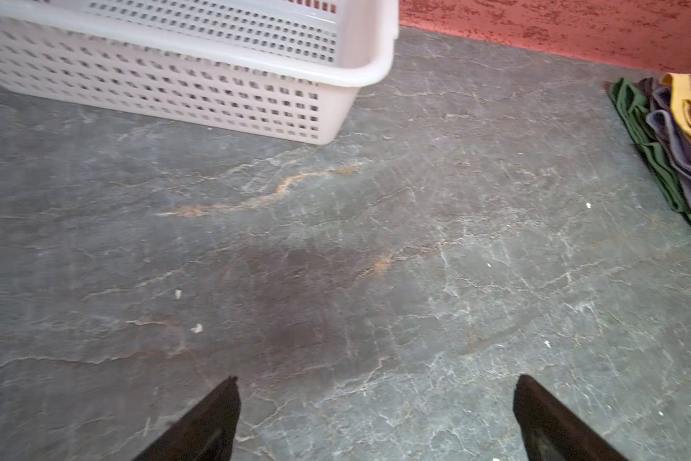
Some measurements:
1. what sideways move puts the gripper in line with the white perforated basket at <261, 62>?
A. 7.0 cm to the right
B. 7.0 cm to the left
B.
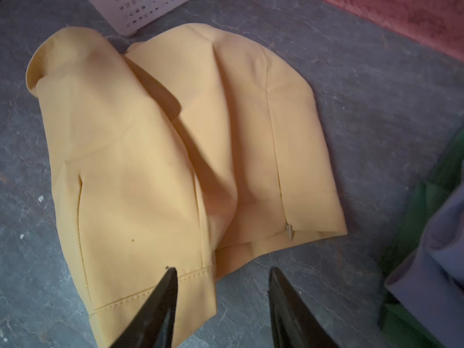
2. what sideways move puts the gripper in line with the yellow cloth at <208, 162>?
1.2 cm to the left
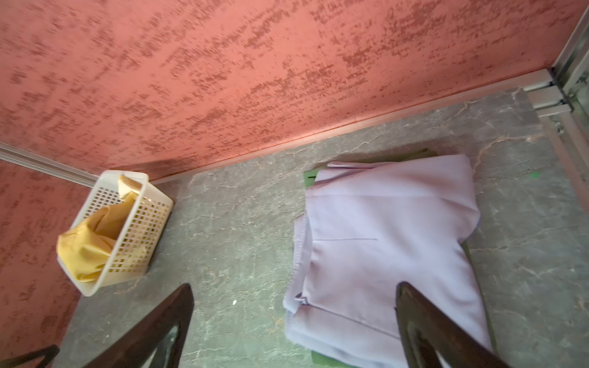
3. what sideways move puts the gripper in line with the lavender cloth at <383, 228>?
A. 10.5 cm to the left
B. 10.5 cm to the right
B.
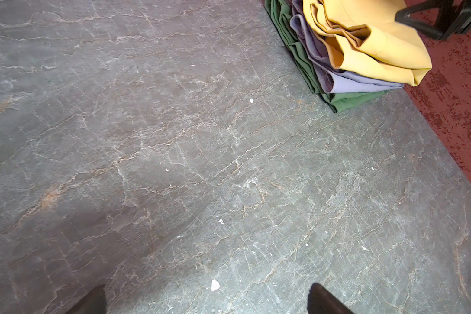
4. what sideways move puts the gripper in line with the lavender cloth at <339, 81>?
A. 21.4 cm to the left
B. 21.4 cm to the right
B.
